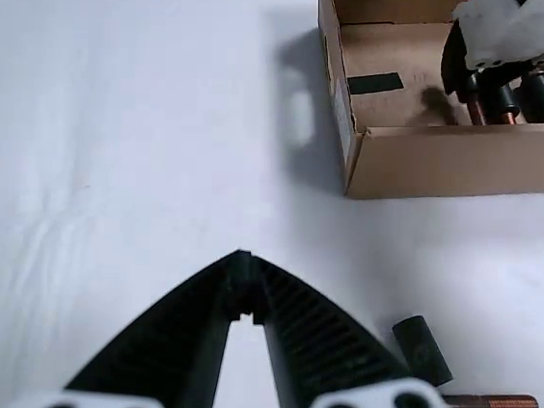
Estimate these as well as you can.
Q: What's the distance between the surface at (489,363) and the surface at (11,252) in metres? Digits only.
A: 0.283
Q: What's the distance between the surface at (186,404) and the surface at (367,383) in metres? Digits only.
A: 0.034
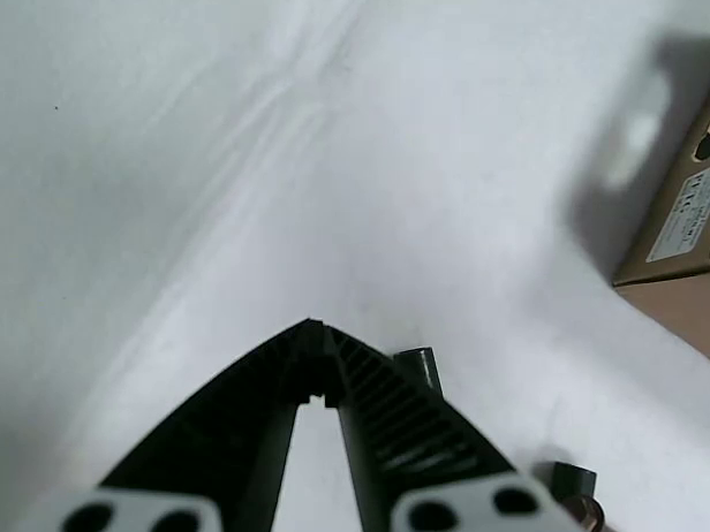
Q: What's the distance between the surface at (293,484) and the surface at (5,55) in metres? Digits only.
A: 0.230
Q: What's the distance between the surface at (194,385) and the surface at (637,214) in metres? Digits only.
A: 0.238
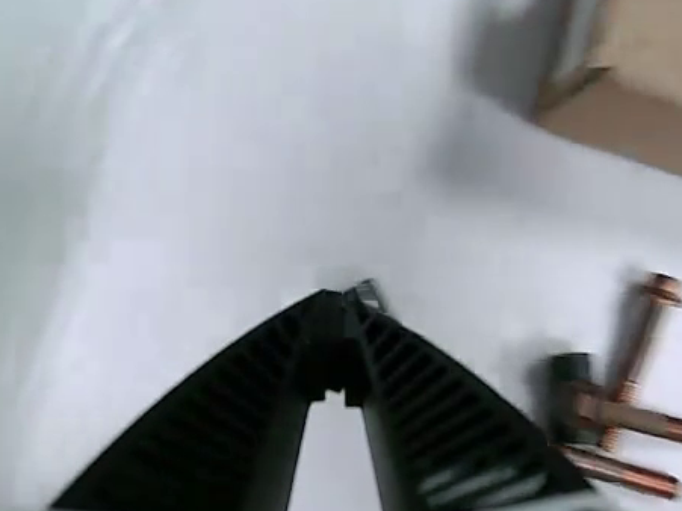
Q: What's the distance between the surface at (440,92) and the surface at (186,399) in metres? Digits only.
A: 0.218
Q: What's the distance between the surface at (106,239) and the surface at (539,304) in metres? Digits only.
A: 0.175
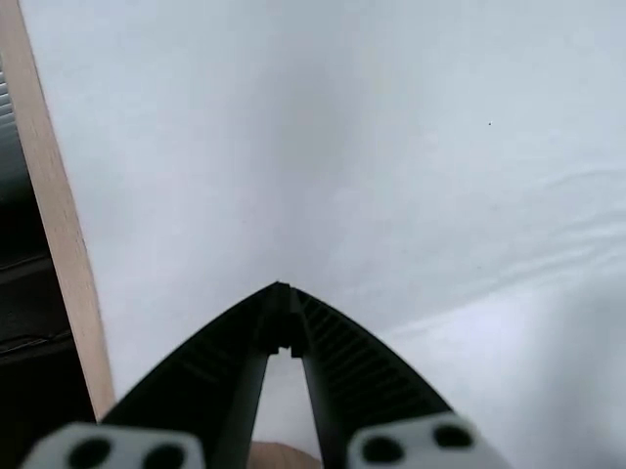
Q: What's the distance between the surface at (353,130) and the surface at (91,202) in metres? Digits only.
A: 0.135
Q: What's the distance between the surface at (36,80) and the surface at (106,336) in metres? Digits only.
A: 0.132
